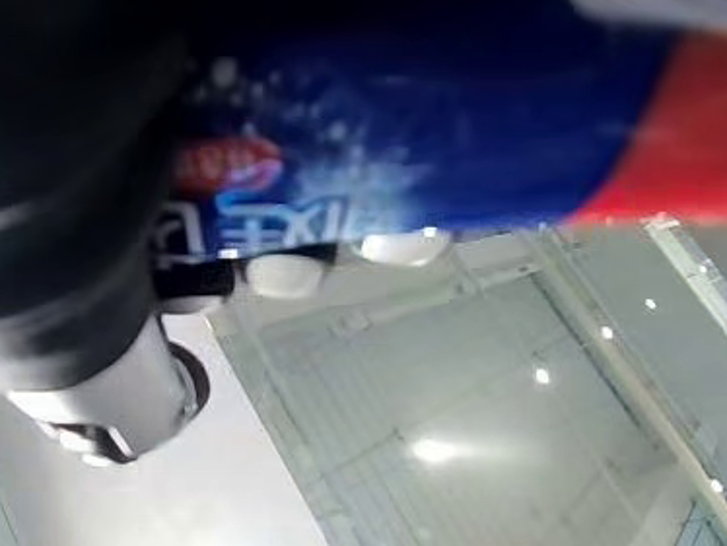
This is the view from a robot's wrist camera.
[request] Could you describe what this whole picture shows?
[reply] A blue and red printed package stretches across the top of the view, close to the camera and a bit blurry, with dark and pale gripper-like parts at the left and under its edge. Behind it is a high ceiling with beams and several bright lights, seen at a tilt.
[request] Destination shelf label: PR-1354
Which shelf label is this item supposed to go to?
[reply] It should go to the shelf labelled PR-1354.
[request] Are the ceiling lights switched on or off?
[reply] Switched on
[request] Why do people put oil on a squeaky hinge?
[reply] Oil reduces the friction between the metal parts, so they move smoothly and quietly.
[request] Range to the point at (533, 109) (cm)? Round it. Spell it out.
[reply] Seven centimetres.
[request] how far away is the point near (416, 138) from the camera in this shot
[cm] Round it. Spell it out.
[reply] Seven centimetres.
